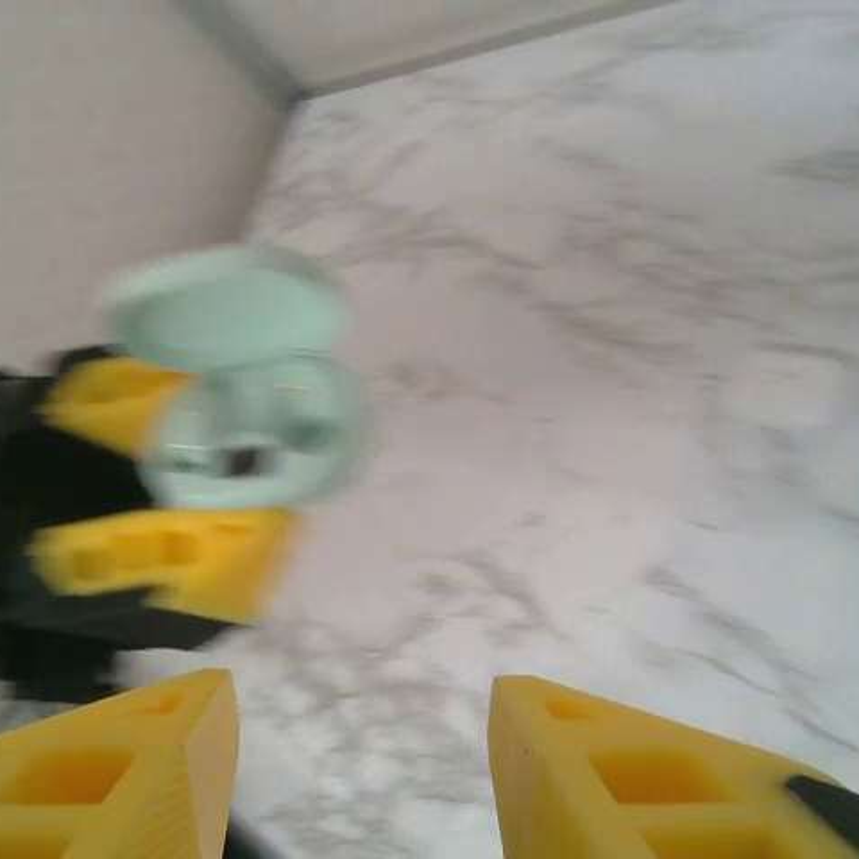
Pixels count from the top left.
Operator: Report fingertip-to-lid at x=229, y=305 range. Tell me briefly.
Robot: That's about 11.3 centimetres.
